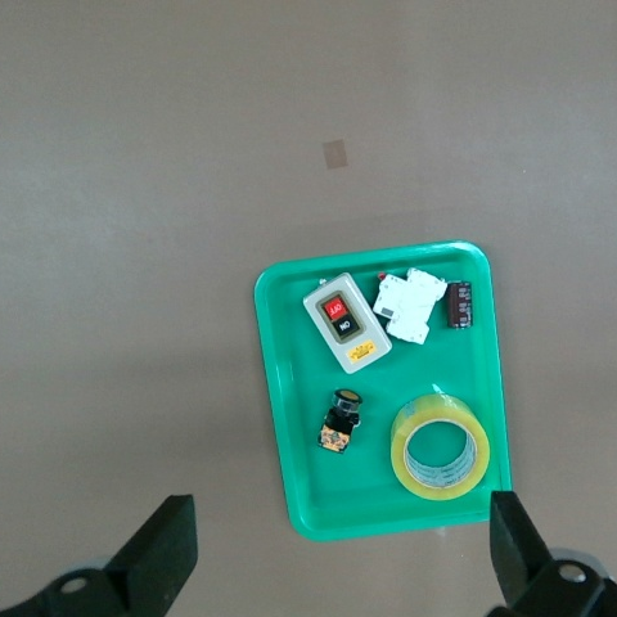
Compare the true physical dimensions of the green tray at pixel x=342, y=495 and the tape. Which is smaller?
the tape
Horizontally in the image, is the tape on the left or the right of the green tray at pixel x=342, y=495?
right
